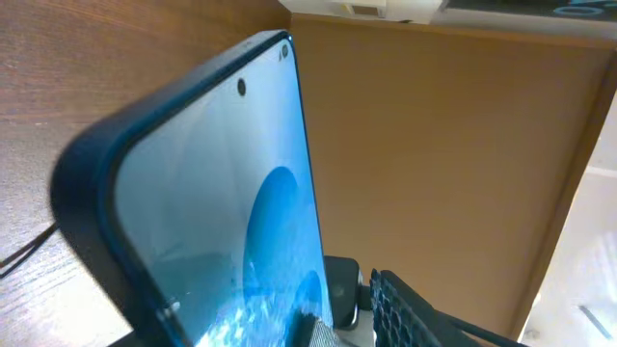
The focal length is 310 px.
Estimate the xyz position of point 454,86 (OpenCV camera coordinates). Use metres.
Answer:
(0.367, -0.222, 0.787)

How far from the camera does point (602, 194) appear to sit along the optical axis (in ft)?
7.123

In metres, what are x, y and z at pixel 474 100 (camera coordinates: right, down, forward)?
(0.416, -0.185, 0.783)

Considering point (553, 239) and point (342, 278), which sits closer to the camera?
point (342, 278)

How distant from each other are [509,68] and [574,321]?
2605mm

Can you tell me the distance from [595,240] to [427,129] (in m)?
2.325

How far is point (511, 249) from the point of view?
2.706 ft

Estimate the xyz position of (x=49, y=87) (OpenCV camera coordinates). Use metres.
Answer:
(-0.238, -0.080, 0.284)

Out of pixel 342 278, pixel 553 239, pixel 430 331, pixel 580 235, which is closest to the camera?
pixel 430 331

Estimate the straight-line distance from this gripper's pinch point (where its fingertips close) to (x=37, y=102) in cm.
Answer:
31.7

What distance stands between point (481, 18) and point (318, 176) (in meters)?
0.565

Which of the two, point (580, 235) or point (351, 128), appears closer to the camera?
point (351, 128)

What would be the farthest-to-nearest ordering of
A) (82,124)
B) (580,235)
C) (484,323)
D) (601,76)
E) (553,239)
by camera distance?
(580,235) > (484,323) > (553,239) > (601,76) > (82,124)

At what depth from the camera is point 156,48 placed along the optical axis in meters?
0.401

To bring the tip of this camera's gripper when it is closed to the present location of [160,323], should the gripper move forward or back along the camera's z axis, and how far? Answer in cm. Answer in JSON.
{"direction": "back", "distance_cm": 3.6}

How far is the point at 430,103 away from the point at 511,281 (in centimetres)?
52.9

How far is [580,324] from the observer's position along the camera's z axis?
7.714 ft

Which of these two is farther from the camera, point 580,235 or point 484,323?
point 580,235

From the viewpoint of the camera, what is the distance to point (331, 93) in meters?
0.869

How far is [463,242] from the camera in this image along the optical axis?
84.7 centimetres

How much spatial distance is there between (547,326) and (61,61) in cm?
322.5

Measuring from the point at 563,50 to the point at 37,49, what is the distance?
3.153 ft

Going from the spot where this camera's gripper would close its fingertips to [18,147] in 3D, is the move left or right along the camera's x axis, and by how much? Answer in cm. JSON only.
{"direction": "left", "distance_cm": 25.1}

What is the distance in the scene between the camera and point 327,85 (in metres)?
0.869

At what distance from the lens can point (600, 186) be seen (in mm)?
2164

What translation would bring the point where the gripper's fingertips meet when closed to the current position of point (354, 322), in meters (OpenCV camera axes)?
(0.029, 0.059, 0.100)

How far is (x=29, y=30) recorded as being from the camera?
26.0cm
